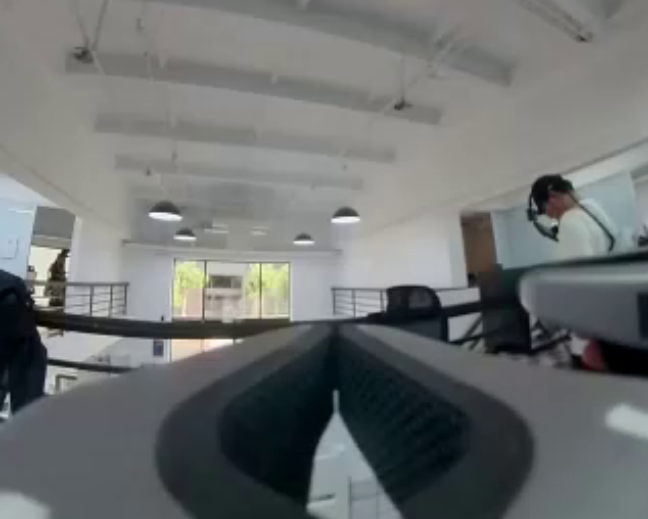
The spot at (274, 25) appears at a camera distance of two hundred thirty-three centimetres.
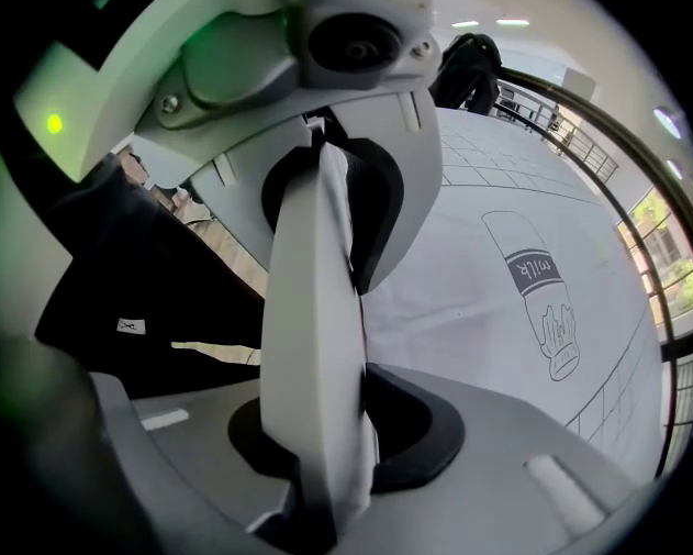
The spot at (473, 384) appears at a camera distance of nine centimetres.
